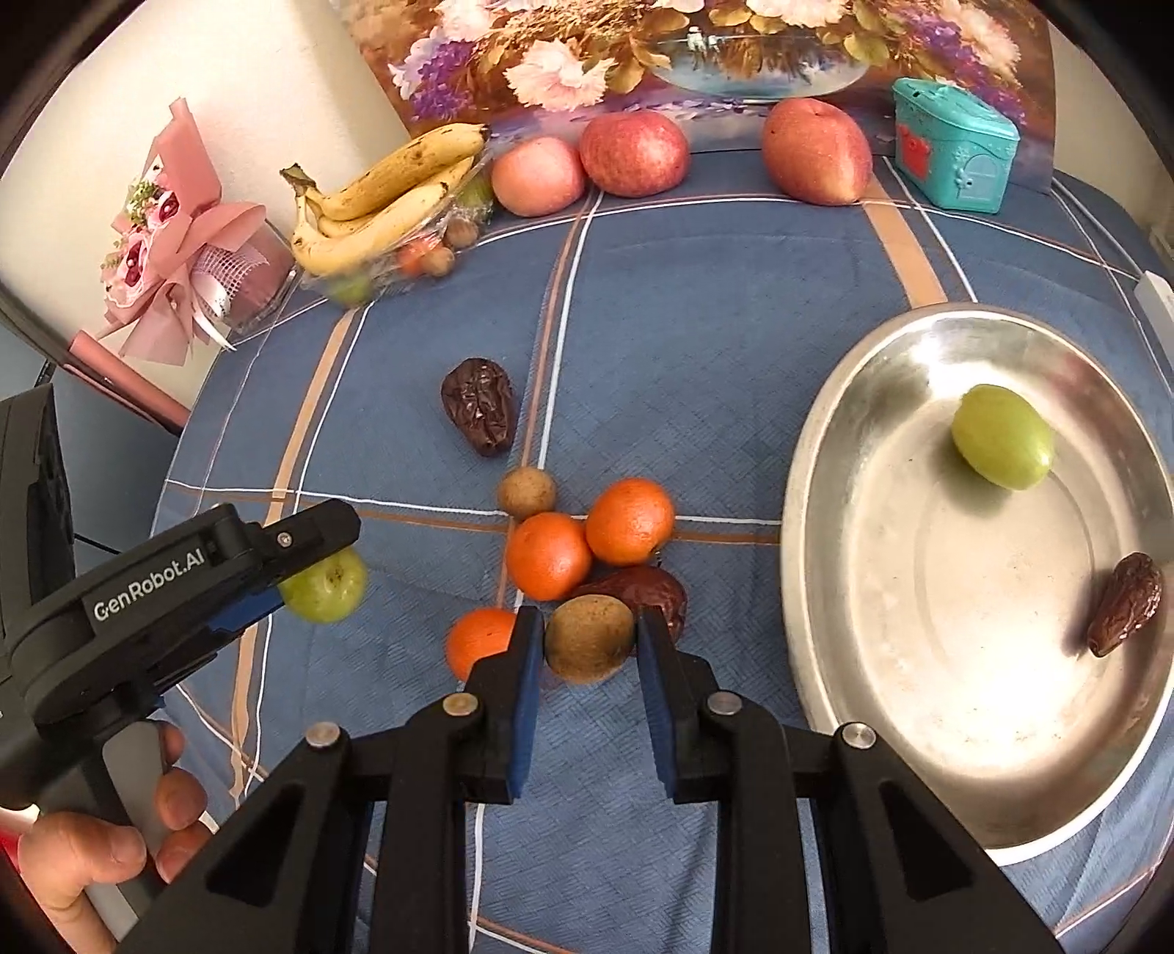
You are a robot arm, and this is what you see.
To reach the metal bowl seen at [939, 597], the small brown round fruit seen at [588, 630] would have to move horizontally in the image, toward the right.
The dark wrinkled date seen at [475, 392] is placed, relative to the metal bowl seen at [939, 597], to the left in this shot.
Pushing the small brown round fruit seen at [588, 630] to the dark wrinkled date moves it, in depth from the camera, farther
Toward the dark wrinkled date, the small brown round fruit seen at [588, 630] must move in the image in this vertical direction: up.
